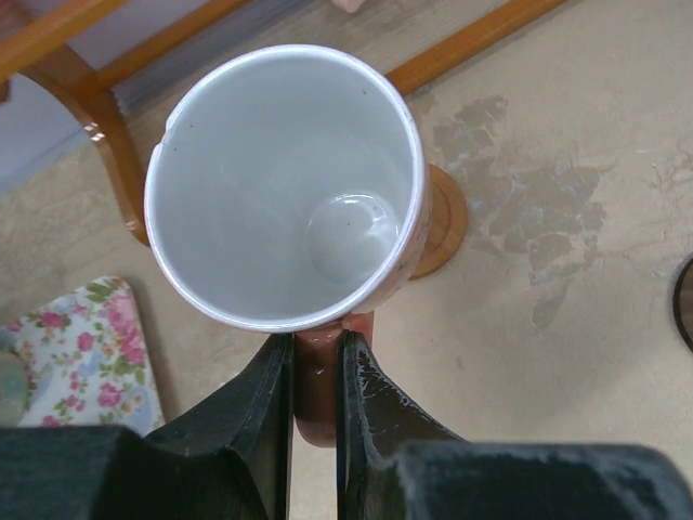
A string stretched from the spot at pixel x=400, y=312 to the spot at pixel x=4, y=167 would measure 407 mm.
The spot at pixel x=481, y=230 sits 317 mm from the camera.
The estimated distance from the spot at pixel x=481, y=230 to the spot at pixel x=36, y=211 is 386 mm.
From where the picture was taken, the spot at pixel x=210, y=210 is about 137 mm away.
